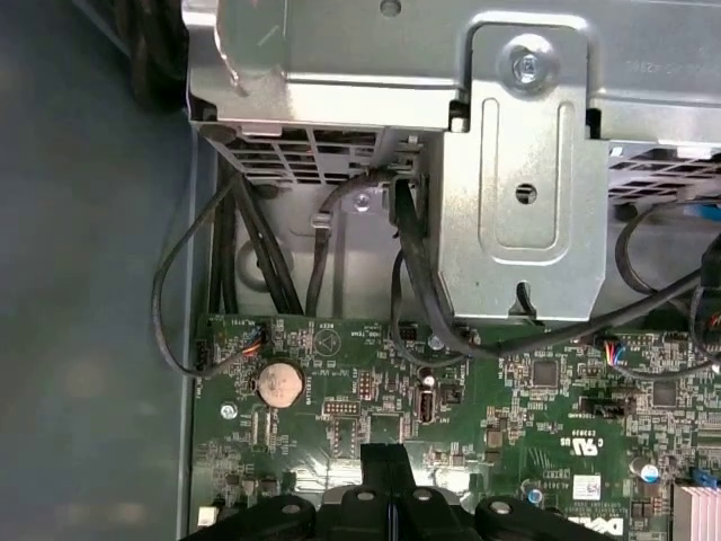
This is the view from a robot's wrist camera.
For a two-finger grasp, how wide is the metal retention plate seen at [524, 177]? Roughly is fine. around 0.05 m
Which of the two, the metal retention plate seen at [524, 177] or the motherboard seen at [544, 427], is further from the camera? the motherboard
How long is the metal retention plate seen at [524, 177] in reality? Roughly is fine. around 0.07 m
